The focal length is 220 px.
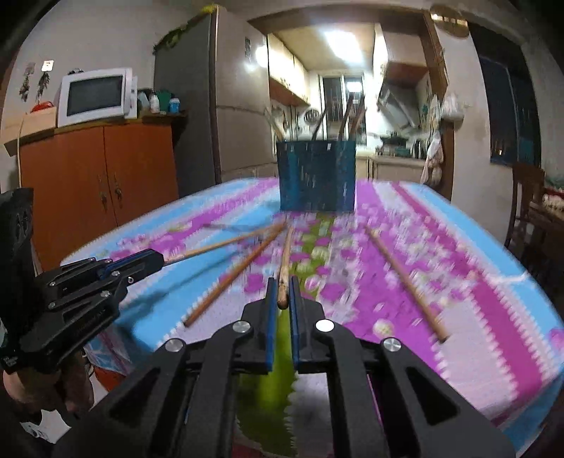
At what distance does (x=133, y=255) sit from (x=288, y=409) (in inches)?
6.39

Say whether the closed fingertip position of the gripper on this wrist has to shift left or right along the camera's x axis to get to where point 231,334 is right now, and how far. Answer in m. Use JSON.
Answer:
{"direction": "left", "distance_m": 0.020}

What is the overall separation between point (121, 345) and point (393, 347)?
193mm

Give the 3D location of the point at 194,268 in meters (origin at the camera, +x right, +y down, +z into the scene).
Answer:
(-0.103, 0.042, 0.236)

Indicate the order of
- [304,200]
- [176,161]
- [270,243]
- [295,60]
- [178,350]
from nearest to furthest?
[178,350]
[270,243]
[304,200]
[176,161]
[295,60]

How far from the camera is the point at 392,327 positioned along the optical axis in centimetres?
13.6

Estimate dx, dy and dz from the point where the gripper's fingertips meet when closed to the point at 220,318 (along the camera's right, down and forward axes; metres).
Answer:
(-0.052, 0.033, 0.032)

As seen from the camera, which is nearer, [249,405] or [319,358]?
[319,358]

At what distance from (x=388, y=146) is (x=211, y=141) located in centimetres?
184.8

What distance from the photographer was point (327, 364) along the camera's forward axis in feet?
0.214

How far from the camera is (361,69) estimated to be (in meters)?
2.686

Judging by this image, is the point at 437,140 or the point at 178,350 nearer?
the point at 178,350

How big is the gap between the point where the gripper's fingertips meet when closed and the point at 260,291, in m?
0.070

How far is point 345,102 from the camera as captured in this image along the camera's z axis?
3087 millimetres

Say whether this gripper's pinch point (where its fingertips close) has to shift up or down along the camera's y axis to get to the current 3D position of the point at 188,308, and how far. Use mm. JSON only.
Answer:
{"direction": "down", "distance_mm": 31}

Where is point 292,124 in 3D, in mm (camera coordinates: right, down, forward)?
(159, -1871, 3385)

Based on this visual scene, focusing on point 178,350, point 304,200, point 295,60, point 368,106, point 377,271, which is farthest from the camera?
point 368,106

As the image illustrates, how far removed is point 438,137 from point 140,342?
1.784m

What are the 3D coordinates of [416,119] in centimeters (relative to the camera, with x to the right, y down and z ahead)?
(142.1, -120.3, 174.1)

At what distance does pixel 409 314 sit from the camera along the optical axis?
0.474 ft

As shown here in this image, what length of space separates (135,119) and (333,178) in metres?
0.955

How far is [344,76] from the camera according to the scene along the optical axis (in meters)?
2.895

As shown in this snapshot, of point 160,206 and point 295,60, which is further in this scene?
point 295,60

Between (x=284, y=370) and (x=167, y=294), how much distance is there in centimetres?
14.3

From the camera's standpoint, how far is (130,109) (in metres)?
0.706

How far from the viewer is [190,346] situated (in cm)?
6.9

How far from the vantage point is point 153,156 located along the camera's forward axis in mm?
876
